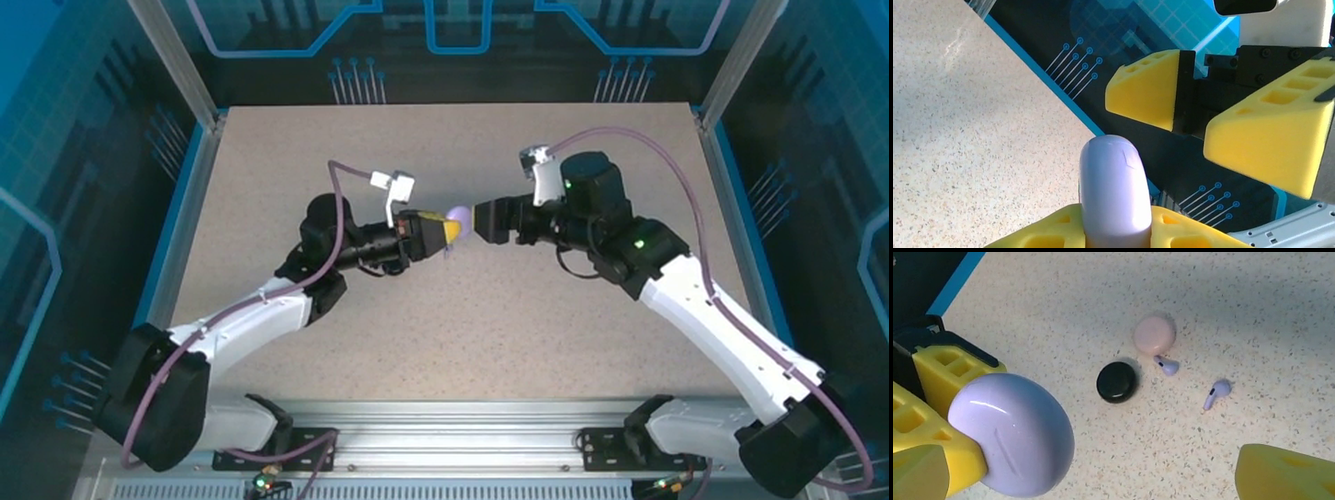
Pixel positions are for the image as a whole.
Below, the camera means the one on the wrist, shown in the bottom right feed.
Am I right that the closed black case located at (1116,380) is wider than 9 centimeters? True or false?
False
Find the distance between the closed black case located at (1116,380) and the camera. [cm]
40.8 centimeters
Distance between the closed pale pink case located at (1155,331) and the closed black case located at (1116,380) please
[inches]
2.8 inches
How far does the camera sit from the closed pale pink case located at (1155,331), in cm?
41.2 centimeters
